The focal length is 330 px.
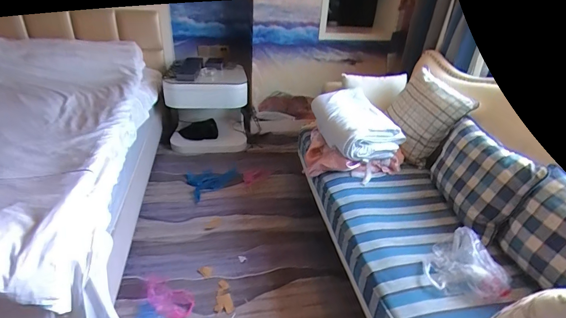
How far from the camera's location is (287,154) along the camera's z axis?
7.773ft

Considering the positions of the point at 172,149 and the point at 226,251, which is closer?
the point at 226,251

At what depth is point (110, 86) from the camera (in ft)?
6.645

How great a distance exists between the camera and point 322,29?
2340 mm

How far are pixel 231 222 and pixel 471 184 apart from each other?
116.6 cm

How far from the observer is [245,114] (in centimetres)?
262.6

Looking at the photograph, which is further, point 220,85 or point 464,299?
point 220,85

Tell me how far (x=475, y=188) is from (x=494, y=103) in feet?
1.320

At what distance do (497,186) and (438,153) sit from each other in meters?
0.379

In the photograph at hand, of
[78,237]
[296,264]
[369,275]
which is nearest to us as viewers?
[78,237]

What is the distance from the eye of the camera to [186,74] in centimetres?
217.3

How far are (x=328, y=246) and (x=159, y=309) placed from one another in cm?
81.6

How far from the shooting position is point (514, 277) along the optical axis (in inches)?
43.41

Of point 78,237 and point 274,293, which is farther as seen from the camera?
point 274,293

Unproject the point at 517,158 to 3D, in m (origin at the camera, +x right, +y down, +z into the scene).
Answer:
(0.814, -0.003, 1.159)

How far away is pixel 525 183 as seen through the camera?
1115 mm

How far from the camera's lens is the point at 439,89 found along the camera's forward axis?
1.533 meters

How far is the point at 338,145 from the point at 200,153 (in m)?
1.262

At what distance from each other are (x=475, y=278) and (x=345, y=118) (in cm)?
88.7

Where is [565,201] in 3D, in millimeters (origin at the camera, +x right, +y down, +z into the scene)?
(847, 128, 1002)

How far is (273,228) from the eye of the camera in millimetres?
1839

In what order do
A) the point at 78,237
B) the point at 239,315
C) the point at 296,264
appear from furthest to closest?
the point at 296,264
the point at 239,315
the point at 78,237

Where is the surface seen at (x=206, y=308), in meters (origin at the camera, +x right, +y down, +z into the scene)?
(-0.319, 0.624, 1.391)
